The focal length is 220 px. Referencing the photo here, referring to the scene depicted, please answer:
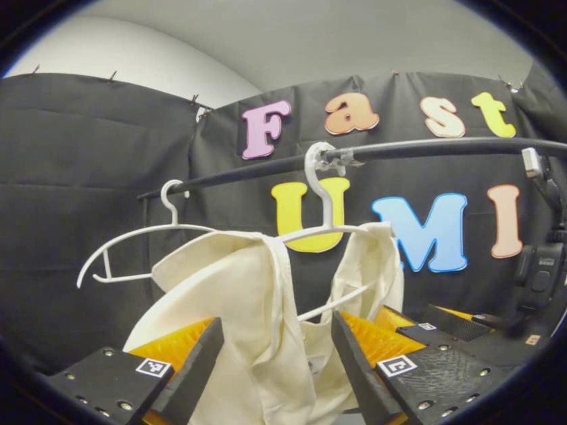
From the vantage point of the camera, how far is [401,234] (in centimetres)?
71.7

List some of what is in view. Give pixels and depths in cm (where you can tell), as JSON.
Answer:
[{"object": "white hanger", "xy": [324, 226]}, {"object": "cream button-up shirt", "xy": [242, 303]}, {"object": "black rail", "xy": [417, 150], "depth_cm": 17.7}]

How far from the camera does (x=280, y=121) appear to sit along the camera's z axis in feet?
3.36

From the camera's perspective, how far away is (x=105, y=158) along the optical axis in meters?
0.79

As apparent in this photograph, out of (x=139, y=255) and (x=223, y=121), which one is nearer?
(x=139, y=255)

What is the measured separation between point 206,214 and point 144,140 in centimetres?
62.7

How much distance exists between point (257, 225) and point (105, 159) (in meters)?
0.89

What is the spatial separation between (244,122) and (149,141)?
57.6cm

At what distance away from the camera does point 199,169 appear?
1.17m

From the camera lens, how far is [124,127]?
0.87m

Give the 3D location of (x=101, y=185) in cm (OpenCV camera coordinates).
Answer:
(-88.6, -14.9, 77.2)

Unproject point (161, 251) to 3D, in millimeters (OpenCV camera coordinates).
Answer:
(-651, 240, 1005)

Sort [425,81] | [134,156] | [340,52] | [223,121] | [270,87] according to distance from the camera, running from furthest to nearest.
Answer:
[270,87] > [340,52] > [223,121] > [134,156] > [425,81]

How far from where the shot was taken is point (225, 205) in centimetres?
105.8

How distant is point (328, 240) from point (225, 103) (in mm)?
2087

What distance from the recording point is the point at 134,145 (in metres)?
0.93

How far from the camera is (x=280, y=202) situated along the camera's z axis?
0.96 metres

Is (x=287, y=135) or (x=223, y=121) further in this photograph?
(x=223, y=121)
